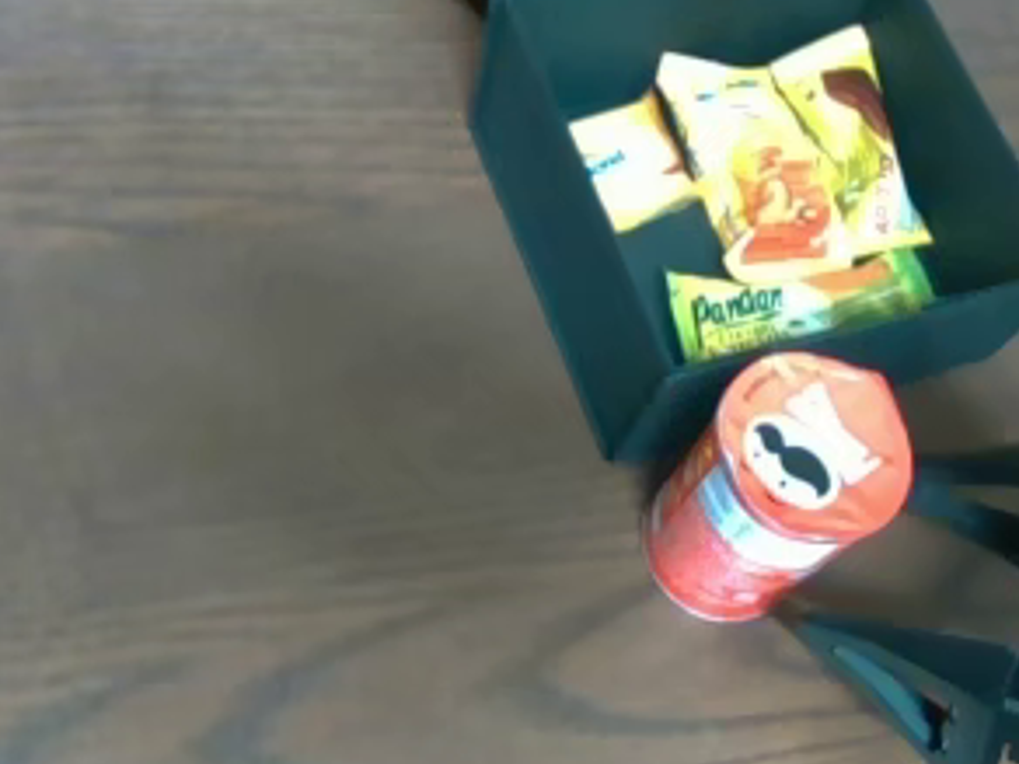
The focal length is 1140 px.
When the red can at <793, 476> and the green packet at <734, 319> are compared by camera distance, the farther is the green packet.
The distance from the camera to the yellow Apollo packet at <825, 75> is 21 inches.
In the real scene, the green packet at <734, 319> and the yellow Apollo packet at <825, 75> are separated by 5 inches, point to point.
